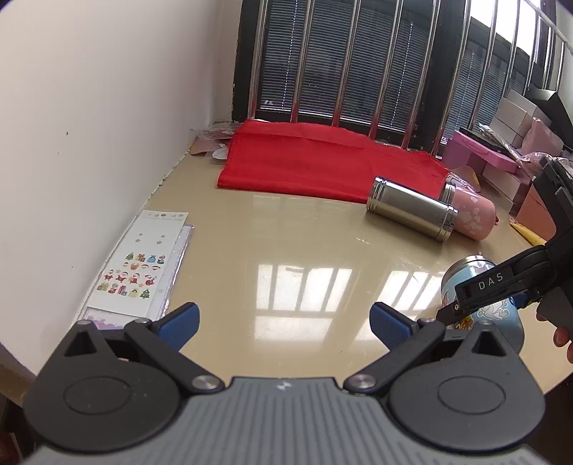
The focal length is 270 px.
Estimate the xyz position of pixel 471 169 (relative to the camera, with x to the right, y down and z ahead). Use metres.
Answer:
(0.612, -0.230, 0.708)

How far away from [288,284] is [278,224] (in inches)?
4.69

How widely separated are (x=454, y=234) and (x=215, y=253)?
422mm

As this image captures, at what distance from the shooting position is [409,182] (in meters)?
0.573

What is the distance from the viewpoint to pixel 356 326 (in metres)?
0.260

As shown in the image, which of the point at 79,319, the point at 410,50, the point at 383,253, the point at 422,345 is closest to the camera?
the point at 422,345

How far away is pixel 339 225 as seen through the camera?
407 millimetres

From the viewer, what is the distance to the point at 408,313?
278 mm

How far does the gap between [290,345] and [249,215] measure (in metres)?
0.218

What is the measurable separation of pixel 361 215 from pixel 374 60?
24.92 inches

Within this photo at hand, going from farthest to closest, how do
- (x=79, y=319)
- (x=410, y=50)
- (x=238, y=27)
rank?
(x=410, y=50) → (x=238, y=27) → (x=79, y=319)

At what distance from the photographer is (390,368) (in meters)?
0.065

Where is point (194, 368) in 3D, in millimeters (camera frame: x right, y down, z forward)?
(-25, 36, 65)

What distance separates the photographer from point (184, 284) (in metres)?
0.276

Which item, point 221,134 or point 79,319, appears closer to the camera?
point 79,319

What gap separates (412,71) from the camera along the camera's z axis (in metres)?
0.759

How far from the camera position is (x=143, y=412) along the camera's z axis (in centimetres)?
4.3

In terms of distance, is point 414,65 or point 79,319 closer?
point 79,319

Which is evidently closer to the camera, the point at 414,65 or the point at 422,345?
the point at 422,345

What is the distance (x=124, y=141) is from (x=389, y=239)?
41.0 centimetres

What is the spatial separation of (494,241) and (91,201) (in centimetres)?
69.3

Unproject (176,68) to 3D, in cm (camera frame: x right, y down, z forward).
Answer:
(-21.3, -33.2, 40.9)

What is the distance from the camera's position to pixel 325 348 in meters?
0.236
